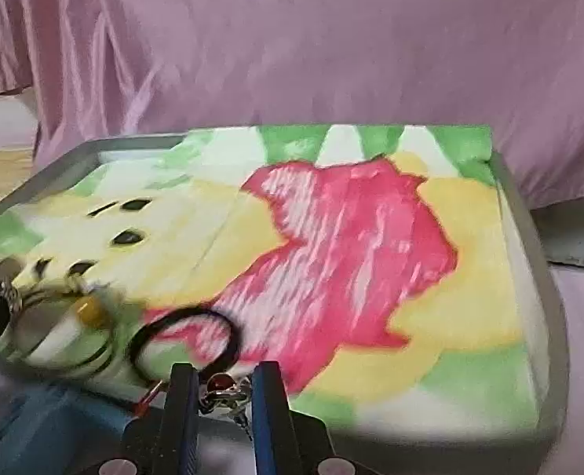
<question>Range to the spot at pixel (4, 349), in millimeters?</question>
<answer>Depth: 215 mm.</answer>
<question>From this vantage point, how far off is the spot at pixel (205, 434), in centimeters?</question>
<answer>About 18.0 cm from the camera.</answer>
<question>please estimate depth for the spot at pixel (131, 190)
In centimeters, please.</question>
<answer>The camera is 37.3 cm from the spot at pixel (131, 190).</answer>
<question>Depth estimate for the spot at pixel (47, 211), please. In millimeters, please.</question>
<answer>The spot at pixel (47, 211) sits about 349 mm away.</answer>
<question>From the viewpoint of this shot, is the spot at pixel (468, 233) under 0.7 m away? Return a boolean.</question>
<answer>True</answer>
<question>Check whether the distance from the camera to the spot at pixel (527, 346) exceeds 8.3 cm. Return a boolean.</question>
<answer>True</answer>
